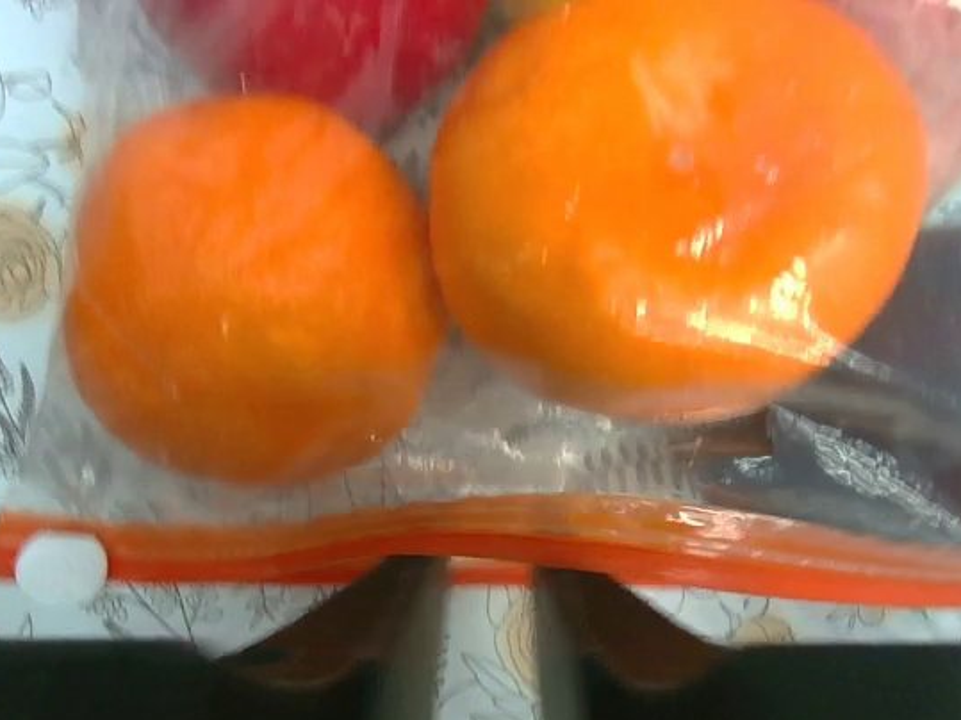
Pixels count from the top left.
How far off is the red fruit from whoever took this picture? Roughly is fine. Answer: about 14 centimetres
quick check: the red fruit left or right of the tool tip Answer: left
